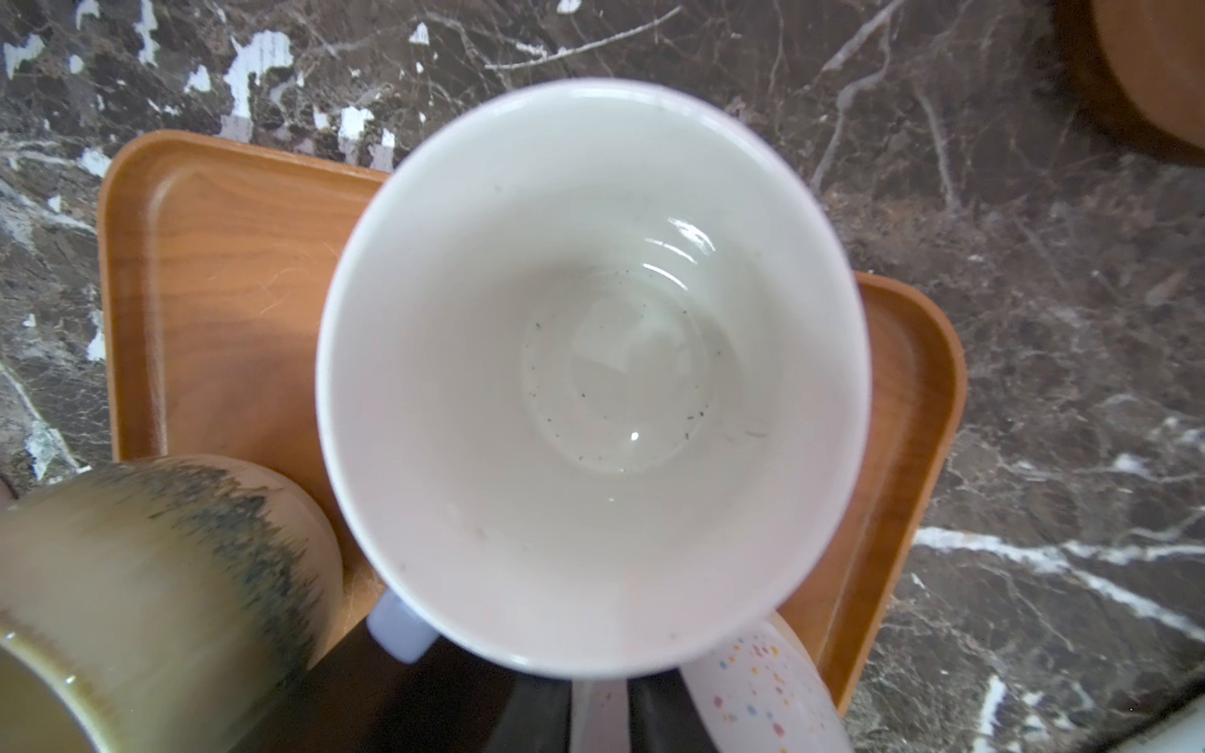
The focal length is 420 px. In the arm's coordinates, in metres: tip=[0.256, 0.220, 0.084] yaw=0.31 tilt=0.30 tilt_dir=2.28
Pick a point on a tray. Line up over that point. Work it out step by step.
Tray: pixel (223, 223)
Going straight down, the gripper lands at: (617, 476)
Gap right in the image ~ -0.152 m
Gap up in the image ~ 0.092 m
Image right, in the arm's axes = (cos(yaw), sin(yaw)) = (cos(0.31), sin(0.31)) = (0.952, 0.305)
Image up, in the arm's axes = (-sin(yaw), cos(yaw)) = (-0.305, 0.952)
Move = gap right * image right + gap up * image up = -0.152 * (0.952, 0.305) + 0.092 * (-0.305, 0.952) = (-0.173, 0.041) m
New position = tip + move = (0.256, 0.220) + (-0.173, 0.041) = (0.083, 0.261) m
Length of the move = sqrt((-0.173)**2 + 0.041**2) = 0.178 m
Lined up before the move (within 0.02 m)? 0.178 >= 0.02, so no
